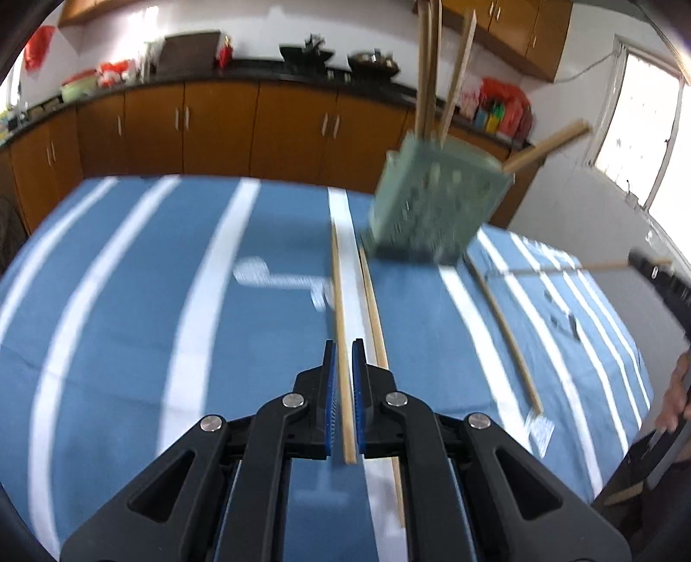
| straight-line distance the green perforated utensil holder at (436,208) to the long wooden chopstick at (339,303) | 13 centimetres |
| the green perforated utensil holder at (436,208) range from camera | 25 centimetres |
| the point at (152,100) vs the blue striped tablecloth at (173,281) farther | the point at (152,100) |
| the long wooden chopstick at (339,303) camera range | 23 centimetres |
